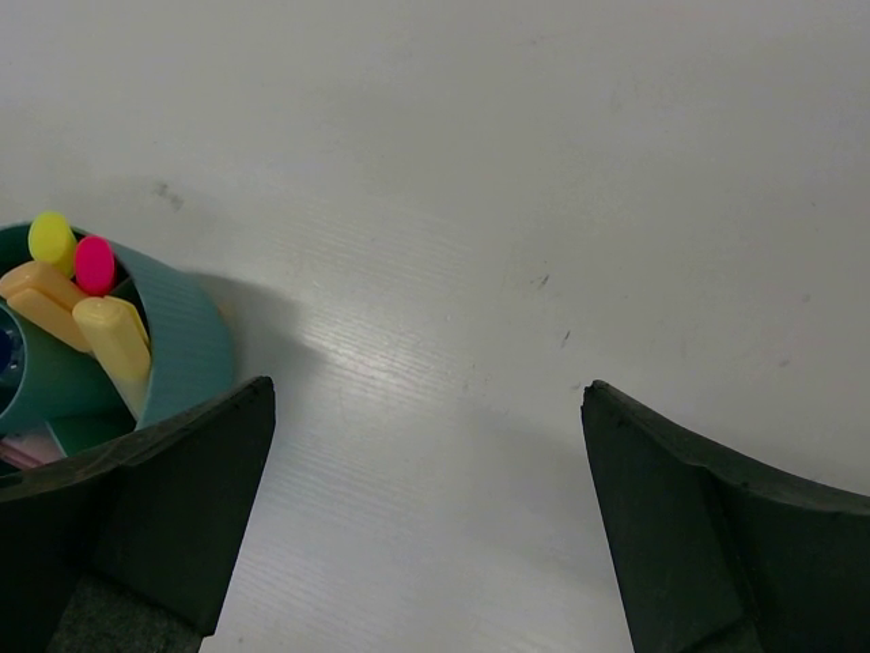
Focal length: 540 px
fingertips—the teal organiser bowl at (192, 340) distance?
About 0.187 m
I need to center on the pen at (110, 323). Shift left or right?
Left
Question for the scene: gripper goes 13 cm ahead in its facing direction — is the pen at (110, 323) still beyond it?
No
